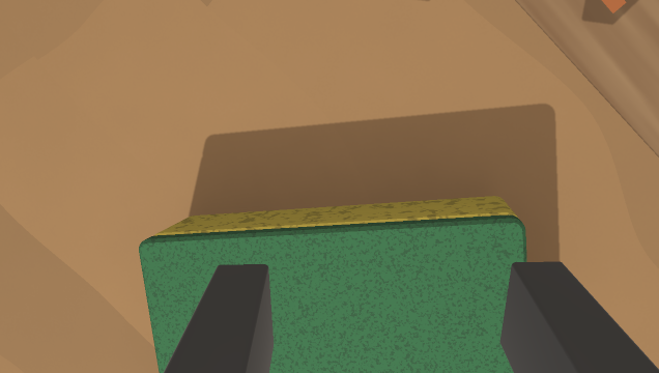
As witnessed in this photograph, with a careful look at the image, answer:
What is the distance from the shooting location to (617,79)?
0.510ft

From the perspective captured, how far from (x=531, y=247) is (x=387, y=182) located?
5.2 cm

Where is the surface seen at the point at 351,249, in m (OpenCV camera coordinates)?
(0.006, 0.018, 0.143)

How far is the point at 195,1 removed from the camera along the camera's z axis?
6.82 inches

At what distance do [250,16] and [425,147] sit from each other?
0.073 metres

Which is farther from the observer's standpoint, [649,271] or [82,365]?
[82,365]

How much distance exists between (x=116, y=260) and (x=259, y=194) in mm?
64

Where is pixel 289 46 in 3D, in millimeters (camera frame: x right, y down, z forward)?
(-13, -47, 170)

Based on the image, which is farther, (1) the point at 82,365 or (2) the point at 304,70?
(1) the point at 82,365

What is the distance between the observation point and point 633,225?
161mm

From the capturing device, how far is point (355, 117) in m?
0.171

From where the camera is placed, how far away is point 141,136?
18.5 centimetres

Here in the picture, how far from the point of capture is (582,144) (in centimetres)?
16.0

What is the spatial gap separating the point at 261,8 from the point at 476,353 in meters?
0.127

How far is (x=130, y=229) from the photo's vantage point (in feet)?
0.632

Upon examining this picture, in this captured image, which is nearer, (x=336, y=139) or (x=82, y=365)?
(x=336, y=139)

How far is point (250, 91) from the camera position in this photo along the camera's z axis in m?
0.175
